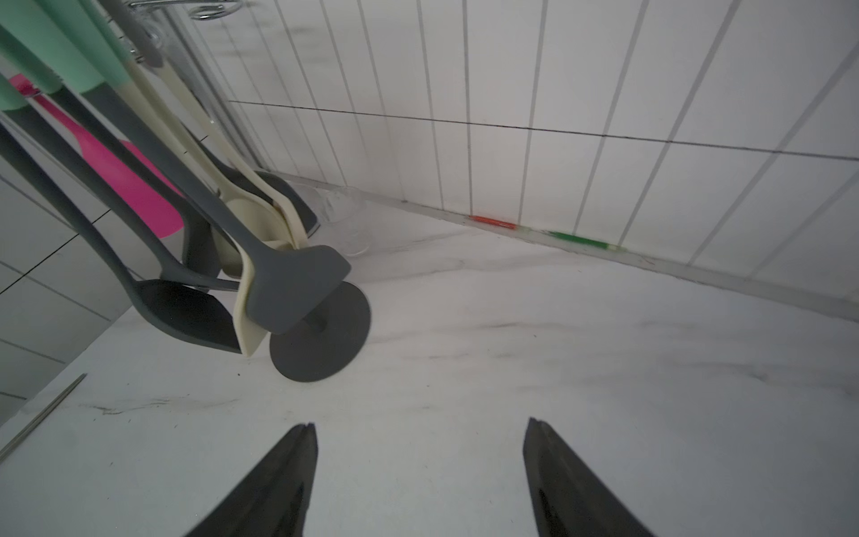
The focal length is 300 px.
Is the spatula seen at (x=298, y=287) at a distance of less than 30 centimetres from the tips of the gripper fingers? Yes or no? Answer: yes
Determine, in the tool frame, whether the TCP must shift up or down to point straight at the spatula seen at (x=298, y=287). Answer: down
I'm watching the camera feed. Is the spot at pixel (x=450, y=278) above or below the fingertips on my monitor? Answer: above
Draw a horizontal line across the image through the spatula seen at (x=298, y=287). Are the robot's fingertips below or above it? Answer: below
